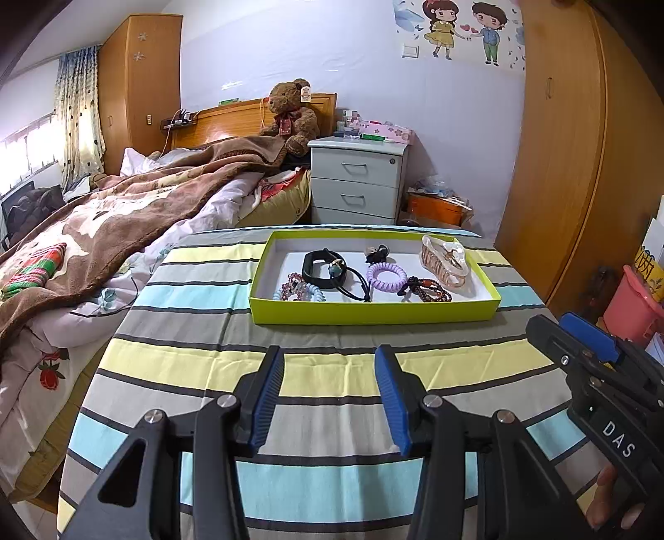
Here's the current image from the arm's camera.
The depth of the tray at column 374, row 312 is 24.8 centimetres.
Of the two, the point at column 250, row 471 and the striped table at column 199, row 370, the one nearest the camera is the point at column 250, row 471.
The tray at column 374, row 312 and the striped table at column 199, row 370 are 17.7 centimetres apart.
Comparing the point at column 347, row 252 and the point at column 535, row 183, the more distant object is the point at column 535, row 183.
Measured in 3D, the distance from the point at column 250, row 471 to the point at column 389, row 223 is 107.2 centimetres.
